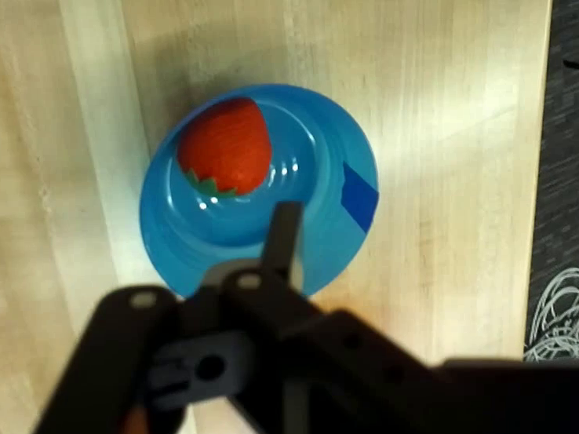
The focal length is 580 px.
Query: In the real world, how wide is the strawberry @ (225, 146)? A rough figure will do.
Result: 4 cm
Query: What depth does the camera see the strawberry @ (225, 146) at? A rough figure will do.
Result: 27 cm
